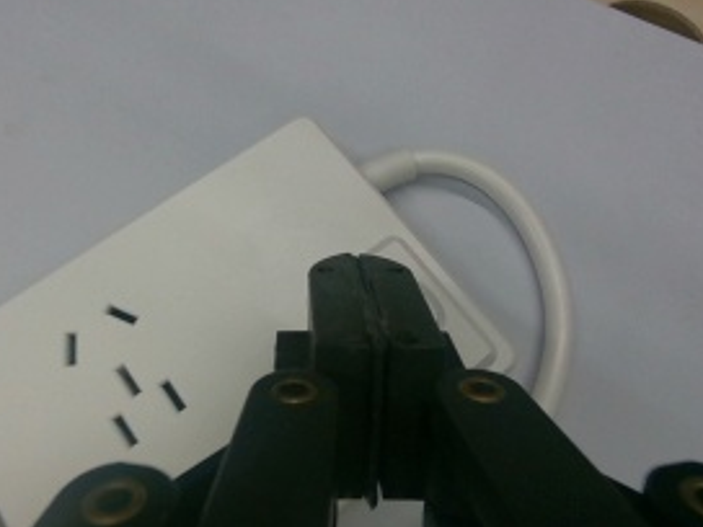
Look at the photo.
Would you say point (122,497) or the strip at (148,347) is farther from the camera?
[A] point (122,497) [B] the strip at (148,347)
[B]
